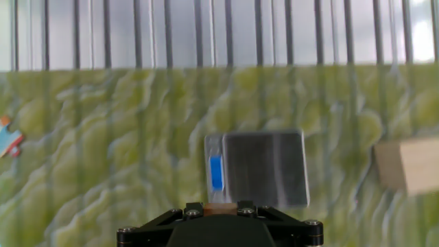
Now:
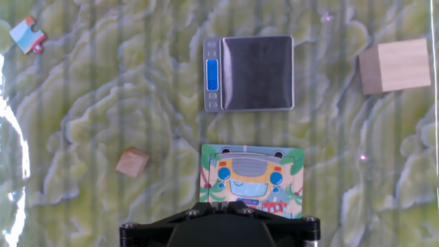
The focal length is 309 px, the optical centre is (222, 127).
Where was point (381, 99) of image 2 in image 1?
[400, 192]
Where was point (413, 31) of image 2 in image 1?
[429, 120]
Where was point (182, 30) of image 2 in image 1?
[180, 126]
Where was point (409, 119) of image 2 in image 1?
[430, 214]
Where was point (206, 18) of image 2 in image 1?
[205, 113]
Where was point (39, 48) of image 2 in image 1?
[16, 150]
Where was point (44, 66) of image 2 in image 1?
[22, 169]
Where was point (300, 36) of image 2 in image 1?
[309, 128]
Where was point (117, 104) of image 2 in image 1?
[109, 209]
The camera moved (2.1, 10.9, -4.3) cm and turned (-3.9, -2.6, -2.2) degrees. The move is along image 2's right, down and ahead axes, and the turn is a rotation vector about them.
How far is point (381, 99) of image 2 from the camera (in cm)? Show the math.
In image 1: (400, 192)
Lens distortion: small
With the camera's turn undone = (400, 192) rotated by (3.9, 2.6, 2.2) degrees = (414, 179)
Parallax in y = 179 − 99 = 80 px
Pixels from centre = 179 − 127 = 52 px
Depth = (focal length × move down − pixels from centre × move ahead) / parallax = (309 × 10.9 − 52 × (-4.3)) / 80 = (3368.1 − (-223.6)) / 80 = 3591.7 / 80 = 44.9 cm
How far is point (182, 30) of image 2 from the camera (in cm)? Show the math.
In image 1: (180, 126)
Lens distortion: small
With the camera's turn undone = (180, 126) rotated by (3.9, 2.6, 2.2) degrees = (195, 104)
Parallax in y = 104 − 30 = 74 px
Pixels from centre = 104 − 127 = -23 px
Depth = (focal length × move down − pixels from centre × move ahead) / parallax = (309 × 10.9 − (-23) × (-4.3)) / 74 = (3368.1 − 98.9) / 74 = 3269.2 / 74 = 44.2 cm
